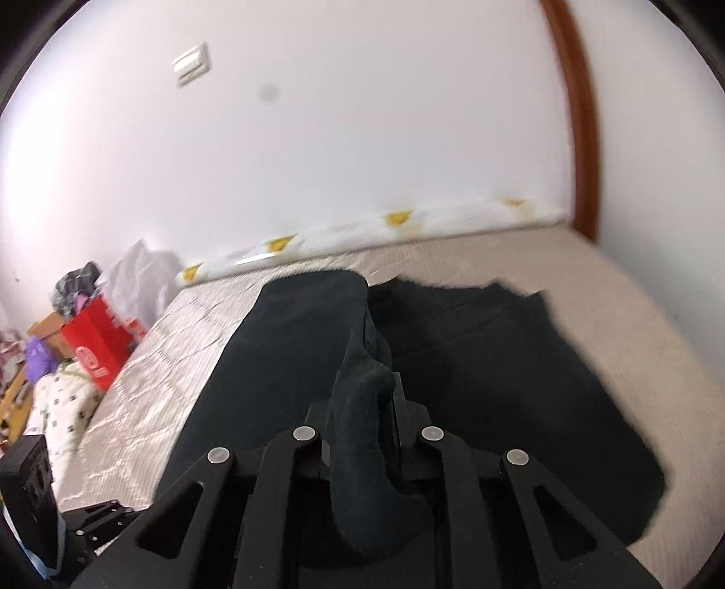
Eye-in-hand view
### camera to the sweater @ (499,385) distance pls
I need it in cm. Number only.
20.0

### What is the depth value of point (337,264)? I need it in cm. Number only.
50.6

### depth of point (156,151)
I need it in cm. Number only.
43.0

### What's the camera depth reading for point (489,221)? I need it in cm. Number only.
48.9

